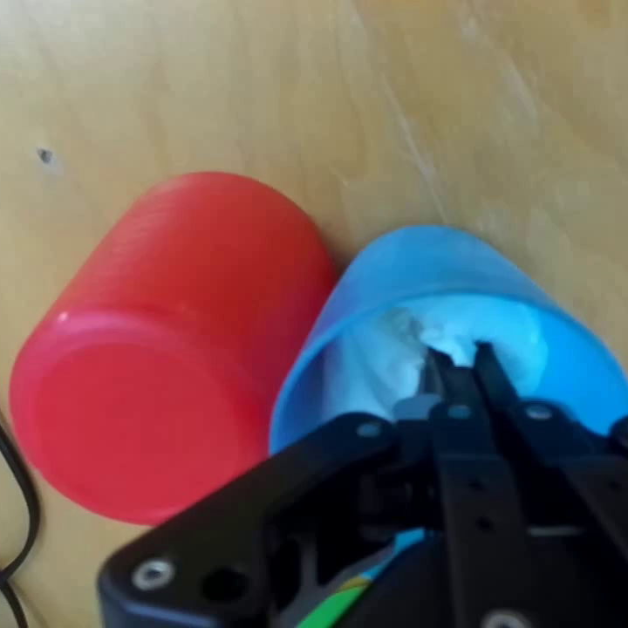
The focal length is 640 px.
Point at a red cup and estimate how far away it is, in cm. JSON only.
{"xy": [159, 351], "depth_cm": 12.6}
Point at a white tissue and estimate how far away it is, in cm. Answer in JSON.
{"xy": [376, 354], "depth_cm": 17.1}
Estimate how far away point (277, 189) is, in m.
0.20
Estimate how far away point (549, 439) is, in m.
0.12
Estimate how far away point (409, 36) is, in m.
0.18
